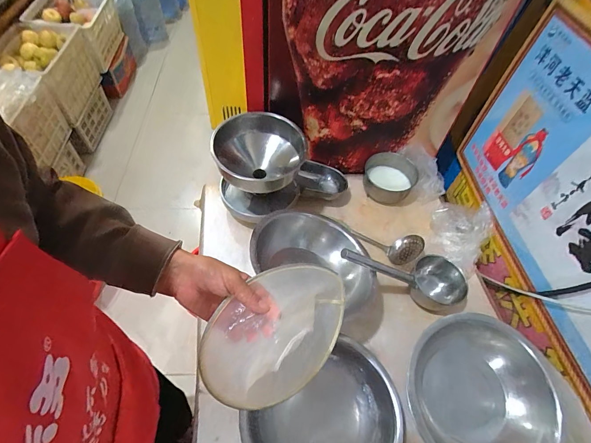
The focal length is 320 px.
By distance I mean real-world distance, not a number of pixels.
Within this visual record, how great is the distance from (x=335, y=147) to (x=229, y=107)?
3.214ft

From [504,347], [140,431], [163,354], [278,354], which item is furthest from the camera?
[163,354]

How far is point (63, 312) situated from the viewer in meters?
0.27

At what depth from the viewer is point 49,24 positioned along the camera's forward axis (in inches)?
72.76

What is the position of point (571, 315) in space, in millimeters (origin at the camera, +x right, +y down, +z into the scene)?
(610, 209, 729)

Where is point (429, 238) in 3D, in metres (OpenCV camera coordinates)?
(0.417, 0.053, 1.020)

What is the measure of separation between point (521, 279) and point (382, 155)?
53.1cm

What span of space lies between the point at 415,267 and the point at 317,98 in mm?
560

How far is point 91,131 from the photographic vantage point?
186.7cm

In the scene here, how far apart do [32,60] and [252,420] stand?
207.3 centimetres

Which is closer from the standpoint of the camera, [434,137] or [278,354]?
[278,354]

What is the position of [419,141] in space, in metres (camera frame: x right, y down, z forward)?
(0.401, -0.259, 1.060)

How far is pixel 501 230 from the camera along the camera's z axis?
94.1cm

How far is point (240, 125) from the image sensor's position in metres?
0.90

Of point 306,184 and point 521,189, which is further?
point 306,184

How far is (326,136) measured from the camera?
1.04 m

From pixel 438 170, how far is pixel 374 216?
285mm

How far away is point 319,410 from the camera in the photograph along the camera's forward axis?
73.7cm

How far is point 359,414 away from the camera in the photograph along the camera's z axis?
28.20 inches

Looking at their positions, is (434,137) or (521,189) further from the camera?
(434,137)

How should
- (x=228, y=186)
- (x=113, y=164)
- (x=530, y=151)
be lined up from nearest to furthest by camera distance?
(x=530, y=151), (x=228, y=186), (x=113, y=164)

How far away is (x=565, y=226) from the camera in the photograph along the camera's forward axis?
29.45 inches

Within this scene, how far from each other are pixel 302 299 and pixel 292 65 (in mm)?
700
